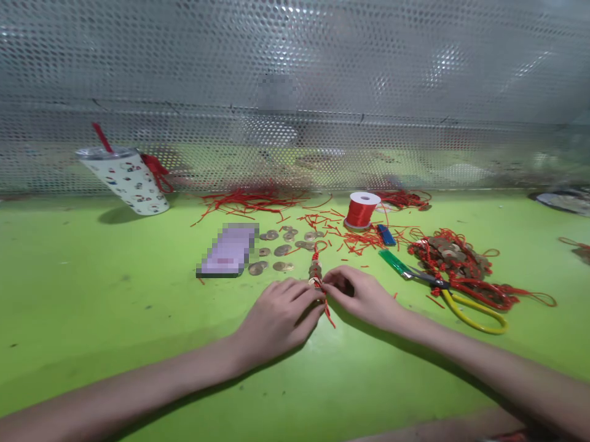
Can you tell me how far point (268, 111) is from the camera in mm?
510

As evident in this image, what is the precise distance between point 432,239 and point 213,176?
68.2 cm

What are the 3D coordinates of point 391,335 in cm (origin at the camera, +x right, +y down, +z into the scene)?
(12.0, 19.0, 22.8)

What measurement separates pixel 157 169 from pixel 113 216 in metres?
0.19

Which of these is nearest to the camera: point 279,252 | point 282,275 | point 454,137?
point 282,275

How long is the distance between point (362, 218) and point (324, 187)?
23.2cm

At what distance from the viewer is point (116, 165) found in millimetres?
400

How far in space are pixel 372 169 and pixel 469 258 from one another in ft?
2.10

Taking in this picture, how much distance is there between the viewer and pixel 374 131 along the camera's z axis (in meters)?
0.56

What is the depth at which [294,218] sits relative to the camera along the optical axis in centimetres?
49.6

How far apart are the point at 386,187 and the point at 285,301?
59.9 centimetres

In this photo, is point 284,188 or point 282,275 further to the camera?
point 284,188

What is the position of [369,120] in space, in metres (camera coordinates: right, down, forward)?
(0.200, -0.361, 0.498)

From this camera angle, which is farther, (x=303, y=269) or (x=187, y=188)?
(x=187, y=188)

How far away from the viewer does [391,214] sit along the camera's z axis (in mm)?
508

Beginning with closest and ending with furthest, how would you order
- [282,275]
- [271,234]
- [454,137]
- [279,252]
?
[282,275] → [279,252] → [271,234] → [454,137]

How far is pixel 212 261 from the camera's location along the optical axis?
36.9 centimetres

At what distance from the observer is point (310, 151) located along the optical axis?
78.0 cm

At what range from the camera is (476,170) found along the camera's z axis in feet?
2.48

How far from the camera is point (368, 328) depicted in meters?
0.24

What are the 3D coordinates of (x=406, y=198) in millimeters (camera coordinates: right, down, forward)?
(342, -93, 557)

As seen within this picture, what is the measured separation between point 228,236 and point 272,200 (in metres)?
0.20

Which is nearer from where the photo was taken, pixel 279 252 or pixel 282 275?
pixel 282 275
